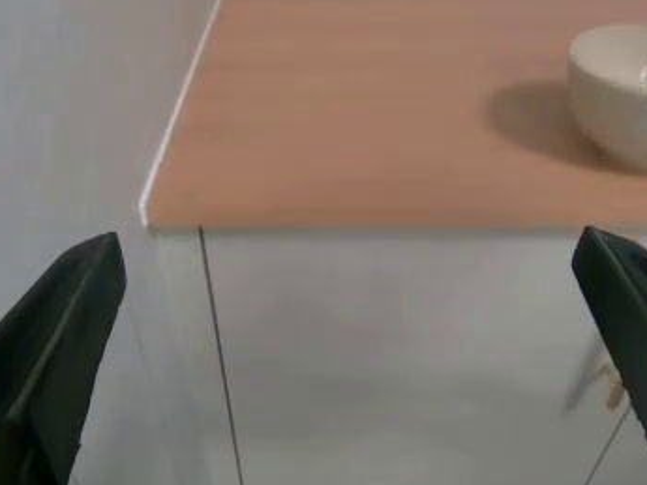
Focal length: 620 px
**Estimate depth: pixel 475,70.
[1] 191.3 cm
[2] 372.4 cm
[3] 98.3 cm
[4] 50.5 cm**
4

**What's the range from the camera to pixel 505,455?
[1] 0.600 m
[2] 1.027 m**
1

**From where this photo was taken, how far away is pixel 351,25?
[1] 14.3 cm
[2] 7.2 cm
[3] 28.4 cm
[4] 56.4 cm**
4

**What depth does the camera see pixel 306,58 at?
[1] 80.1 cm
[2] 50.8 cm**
2

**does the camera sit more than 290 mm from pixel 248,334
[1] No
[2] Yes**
2

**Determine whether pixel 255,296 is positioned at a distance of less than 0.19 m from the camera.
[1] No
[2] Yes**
1

